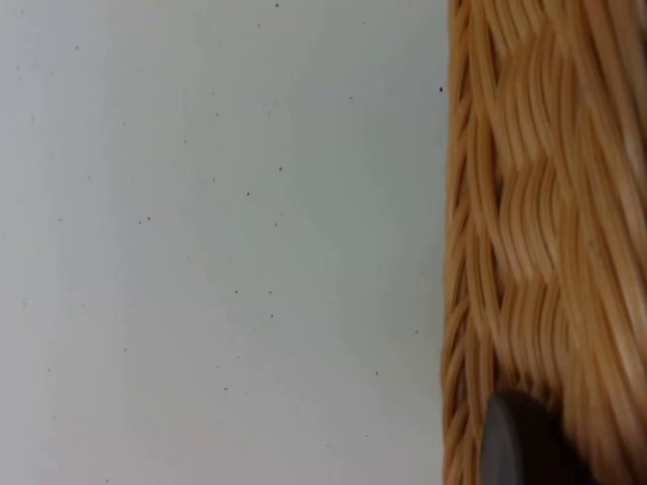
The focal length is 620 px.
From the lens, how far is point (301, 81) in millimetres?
219

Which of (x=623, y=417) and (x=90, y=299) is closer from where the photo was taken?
(x=623, y=417)

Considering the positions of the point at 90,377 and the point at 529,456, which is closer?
the point at 529,456

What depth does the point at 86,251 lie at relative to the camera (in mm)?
194

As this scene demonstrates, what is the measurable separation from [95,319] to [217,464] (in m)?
0.06

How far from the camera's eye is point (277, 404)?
21.2 centimetres

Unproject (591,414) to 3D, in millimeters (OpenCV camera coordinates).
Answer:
(45, 27, 106)

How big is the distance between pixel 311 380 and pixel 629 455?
5.01 inches

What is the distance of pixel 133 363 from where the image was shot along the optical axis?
197 mm

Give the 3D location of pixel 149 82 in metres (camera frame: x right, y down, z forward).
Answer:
(-0.057, -0.055, 0.201)

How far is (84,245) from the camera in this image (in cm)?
19.4

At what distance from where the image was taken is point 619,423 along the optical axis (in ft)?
0.34

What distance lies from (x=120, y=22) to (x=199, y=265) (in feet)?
0.27

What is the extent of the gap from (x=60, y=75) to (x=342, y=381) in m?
0.14

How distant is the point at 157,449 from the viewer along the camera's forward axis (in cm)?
19.8

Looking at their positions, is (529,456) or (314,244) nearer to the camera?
(529,456)

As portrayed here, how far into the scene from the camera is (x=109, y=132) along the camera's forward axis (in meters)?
0.20

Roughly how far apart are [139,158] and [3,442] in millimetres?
94

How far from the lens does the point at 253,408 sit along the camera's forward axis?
0.21 meters

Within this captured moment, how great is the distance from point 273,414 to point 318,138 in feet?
0.32

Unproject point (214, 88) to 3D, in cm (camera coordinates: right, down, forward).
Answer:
(-3.8, -5.5, 20.9)
